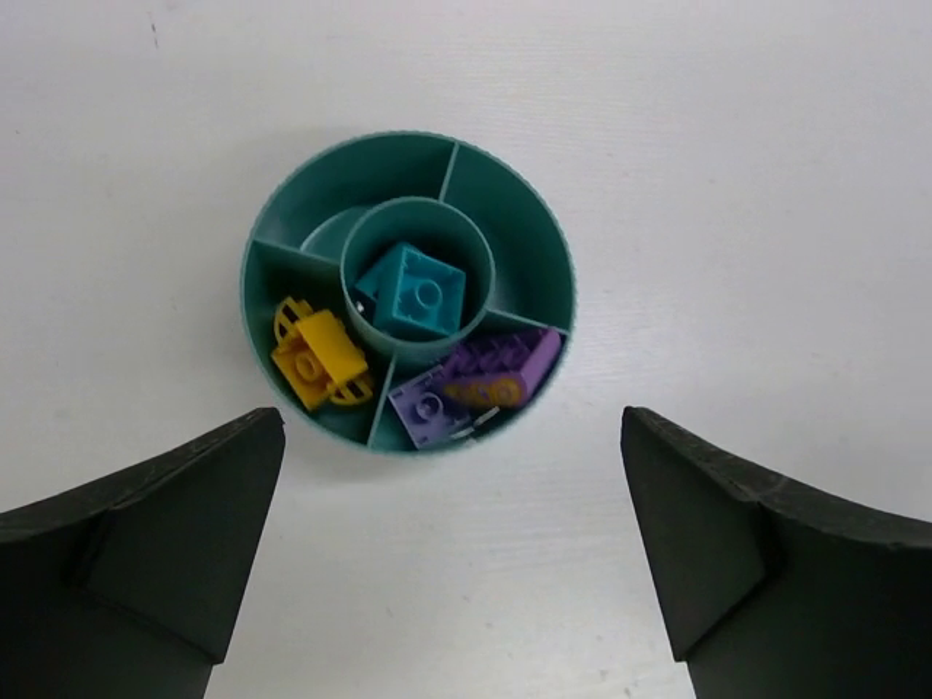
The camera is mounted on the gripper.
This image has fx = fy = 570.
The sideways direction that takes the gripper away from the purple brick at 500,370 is left.
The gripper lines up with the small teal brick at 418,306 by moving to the left.
